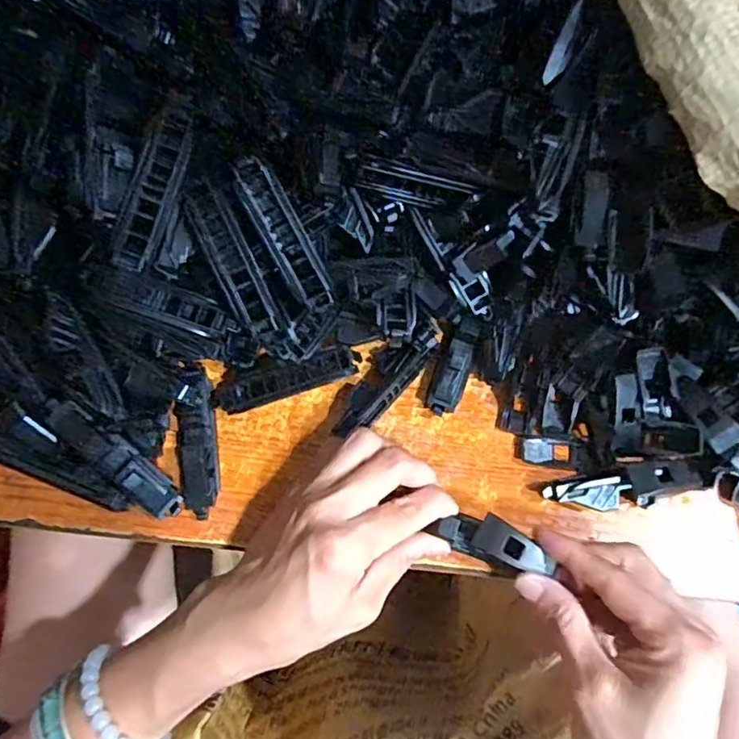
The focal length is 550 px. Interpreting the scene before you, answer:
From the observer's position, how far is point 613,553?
264mm

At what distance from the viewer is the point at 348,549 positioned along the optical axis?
0.790 ft

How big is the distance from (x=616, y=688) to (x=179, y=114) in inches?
11.95

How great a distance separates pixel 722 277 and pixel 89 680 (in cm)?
35.0

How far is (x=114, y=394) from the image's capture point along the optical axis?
0.276 meters

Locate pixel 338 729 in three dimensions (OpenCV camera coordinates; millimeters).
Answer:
(-24, 275, 424)

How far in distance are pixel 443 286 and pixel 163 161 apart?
0.150 metres

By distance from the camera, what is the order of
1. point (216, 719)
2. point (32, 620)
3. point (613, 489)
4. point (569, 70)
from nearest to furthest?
1. point (569, 70)
2. point (613, 489)
3. point (32, 620)
4. point (216, 719)

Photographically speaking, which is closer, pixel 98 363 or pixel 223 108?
pixel 223 108

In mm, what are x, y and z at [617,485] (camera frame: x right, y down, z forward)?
(130, 61, 291)

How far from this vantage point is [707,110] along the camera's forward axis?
195mm

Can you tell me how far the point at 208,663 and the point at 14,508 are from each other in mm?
135

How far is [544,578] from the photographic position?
0.847 ft

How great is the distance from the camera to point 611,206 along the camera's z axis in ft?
0.823

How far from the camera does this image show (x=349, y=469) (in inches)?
10.48

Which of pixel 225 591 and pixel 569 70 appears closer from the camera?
pixel 569 70

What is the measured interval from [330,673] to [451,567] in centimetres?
26.5

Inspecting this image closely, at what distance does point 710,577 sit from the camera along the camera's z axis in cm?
30.2

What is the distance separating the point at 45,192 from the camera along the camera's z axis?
26.0 cm

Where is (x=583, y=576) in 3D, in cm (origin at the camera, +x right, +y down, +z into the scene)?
(9.6, 9.3, 24.9)

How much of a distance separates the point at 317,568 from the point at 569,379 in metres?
0.167

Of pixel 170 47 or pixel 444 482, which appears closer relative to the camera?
pixel 170 47

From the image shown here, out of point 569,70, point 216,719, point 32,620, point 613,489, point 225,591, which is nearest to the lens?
point 569,70
